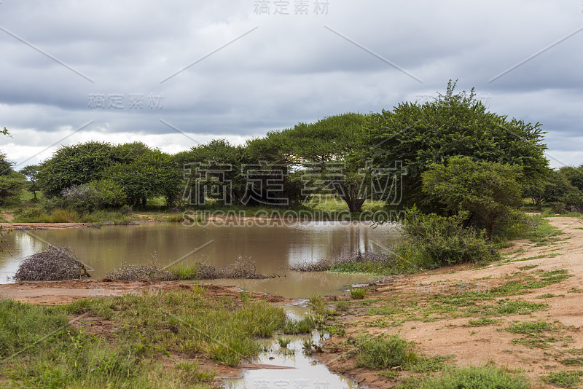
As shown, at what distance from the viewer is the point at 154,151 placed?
1849 inches

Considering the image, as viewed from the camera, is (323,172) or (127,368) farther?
(323,172)

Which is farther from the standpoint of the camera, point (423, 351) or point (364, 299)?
point (364, 299)

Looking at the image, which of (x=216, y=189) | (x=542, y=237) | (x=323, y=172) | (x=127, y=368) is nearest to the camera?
(x=127, y=368)

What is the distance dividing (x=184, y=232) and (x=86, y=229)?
647cm

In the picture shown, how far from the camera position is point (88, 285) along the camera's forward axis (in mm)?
12320

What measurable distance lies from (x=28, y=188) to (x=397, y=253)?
5392 centimetres

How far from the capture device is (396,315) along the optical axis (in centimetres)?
912

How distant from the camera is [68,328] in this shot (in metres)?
7.44

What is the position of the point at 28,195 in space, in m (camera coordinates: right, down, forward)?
(-31.54, 0.13, 55.84)

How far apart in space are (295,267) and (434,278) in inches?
203

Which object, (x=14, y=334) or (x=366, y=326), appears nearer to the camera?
(x=14, y=334)

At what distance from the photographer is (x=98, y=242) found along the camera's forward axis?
22.4 m

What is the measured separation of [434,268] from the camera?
47.3 feet

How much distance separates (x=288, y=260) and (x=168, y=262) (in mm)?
4396

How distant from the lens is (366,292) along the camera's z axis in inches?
467

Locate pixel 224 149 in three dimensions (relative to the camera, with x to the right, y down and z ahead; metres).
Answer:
(-6.86, -4.56, 47.50)

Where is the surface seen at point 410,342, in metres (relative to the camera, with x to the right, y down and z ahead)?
(1.85, 2.29, 7.23)

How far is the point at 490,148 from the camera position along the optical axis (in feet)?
64.6

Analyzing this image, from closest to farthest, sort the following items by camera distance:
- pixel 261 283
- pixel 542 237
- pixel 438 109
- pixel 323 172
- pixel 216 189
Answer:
pixel 261 283, pixel 542 237, pixel 438 109, pixel 323 172, pixel 216 189

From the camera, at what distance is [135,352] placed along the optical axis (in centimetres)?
666

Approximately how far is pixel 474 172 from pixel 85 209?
30.3 m

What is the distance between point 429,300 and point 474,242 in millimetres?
4817
